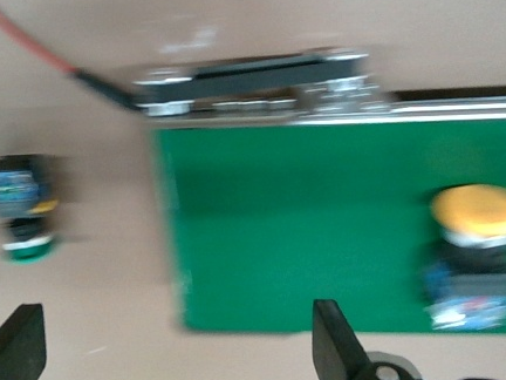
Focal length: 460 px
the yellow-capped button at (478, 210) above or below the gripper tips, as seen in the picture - above
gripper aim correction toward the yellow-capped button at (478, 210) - right: 15.2 cm, up: 1.8 cm
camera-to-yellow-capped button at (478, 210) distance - 23.8 cm
